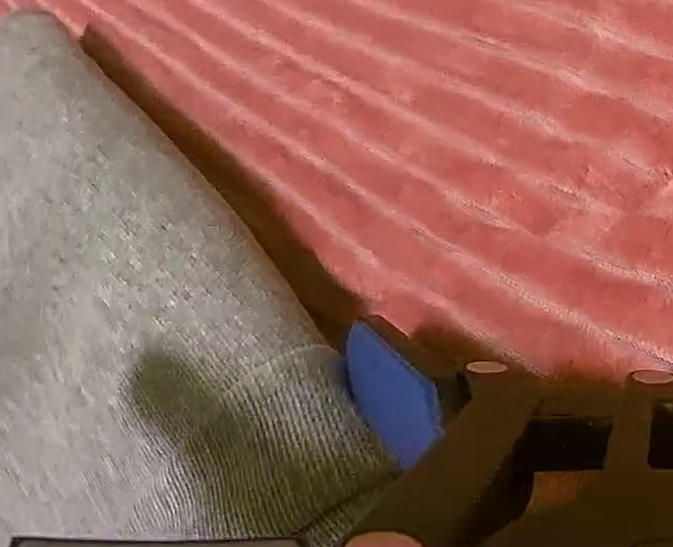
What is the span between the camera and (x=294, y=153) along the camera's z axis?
7.44 inches

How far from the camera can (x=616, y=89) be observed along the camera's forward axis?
146 millimetres

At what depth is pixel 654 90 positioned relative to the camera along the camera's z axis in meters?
0.141

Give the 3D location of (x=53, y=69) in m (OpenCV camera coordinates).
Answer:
(-0.086, -0.063, 0.218)

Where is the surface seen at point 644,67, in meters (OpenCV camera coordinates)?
(0.064, -0.038, 0.143)

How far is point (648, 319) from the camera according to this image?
0.131m

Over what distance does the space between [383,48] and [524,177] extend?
5.3 centimetres

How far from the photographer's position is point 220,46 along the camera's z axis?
0.220 m

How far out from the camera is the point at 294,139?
191 millimetres

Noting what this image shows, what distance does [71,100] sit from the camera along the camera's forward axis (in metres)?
0.205

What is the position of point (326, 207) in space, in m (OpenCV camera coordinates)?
(-0.002, -0.015, 0.179)

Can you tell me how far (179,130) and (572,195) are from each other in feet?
0.392

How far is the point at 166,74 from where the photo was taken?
0.755ft

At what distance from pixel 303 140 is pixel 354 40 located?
0.029 metres

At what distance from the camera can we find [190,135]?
0.698 feet

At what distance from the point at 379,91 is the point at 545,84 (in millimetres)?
42

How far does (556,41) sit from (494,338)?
0.064 meters

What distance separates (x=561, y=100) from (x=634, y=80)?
0.66 inches
